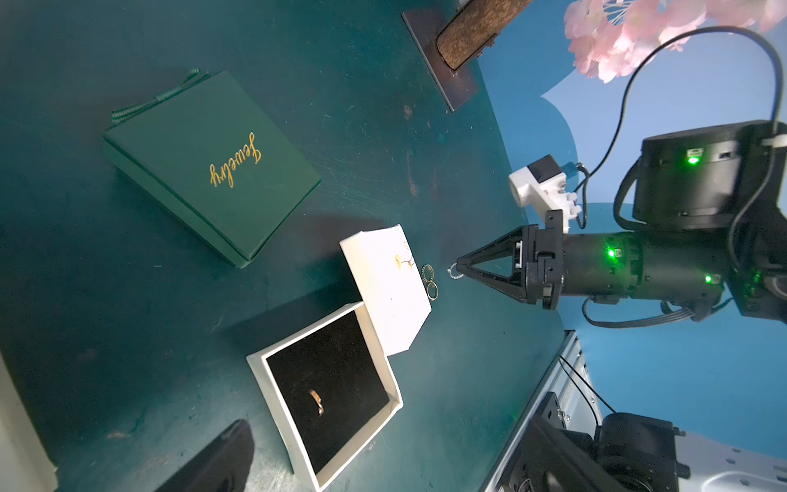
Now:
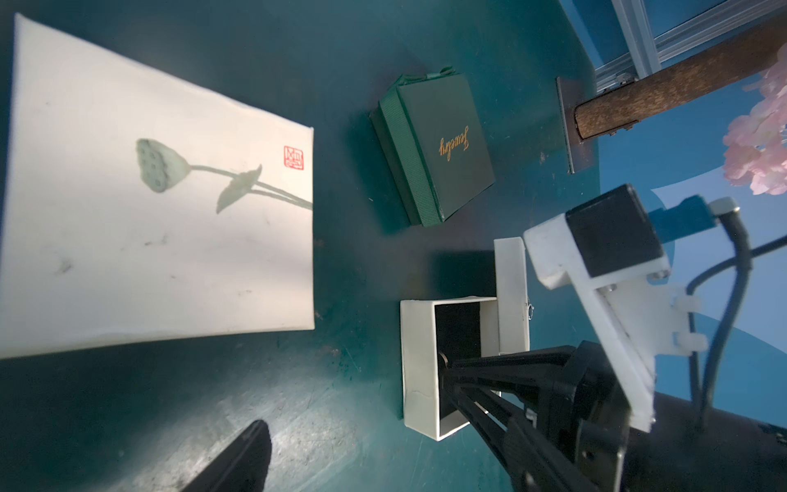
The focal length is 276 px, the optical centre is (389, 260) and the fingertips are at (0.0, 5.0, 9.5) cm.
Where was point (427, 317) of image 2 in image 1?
[265, 371]
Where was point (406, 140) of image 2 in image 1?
[157, 188]
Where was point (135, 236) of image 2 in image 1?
out of view
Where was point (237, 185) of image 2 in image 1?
out of view
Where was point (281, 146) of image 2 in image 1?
out of view
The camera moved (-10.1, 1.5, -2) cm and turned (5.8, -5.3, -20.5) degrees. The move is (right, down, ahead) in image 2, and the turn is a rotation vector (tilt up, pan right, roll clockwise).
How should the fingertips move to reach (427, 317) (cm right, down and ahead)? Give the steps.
Same point in image 1: (265, 371)
Lens distortion: small
Without the rotation = (265, 371) rotated by (-5.8, 5.3, 20.5) degrees = (255, 352)
Shift in x = 255 - 427 = -172 px
Pixels from centre = 255 - 389 = -134 px
Depth = (focal length * move right - pixels from centre * move ahead) / shift = (276 * (-10.1) - (-134) * (-2)) / (-172) = (-2787.6 - 268) / (-172) = -3055.6 / (-172) = 17.8 cm
Right of the camera ≈ 2.5 cm
Down from the camera ≈ 3.4 cm
From the fingertips = (right, down, depth) - fingertips = (2.5, 3.4, 17.8) - (0.0, 5.0, 9.5) = (2.5, -1.6, 8.3) cm
Between the fingers? no
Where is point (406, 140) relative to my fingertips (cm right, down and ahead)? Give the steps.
Same point in image 1: (157, 188)
Lens distortion: small
Without the rotation = (157, 188) rotated by (-5.8, 5.3, 20.5) degrees = (234, 156)
Shift in x = 234 - 406 = -172 px
Pixels from centre = 234 - 389 = -155 px
Depth = (focal length * move right - pixels from centre * move ahead) / shift = (276 * (-10.1) - (-155) * (-2)) / (-172) = (-2787.6 - 310) / (-172) = -3097.6 / (-172) = 18.0 cm
Right of the camera ≈ 1.1 cm
Down from the camera ≈ -7.4 cm
From the fingertips = (right, down, depth) - fingertips = (1.1, -7.4, 18.0) - (0.0, 5.0, 9.5) = (1.1, -12.4, 8.5) cm
Between the fingers? no
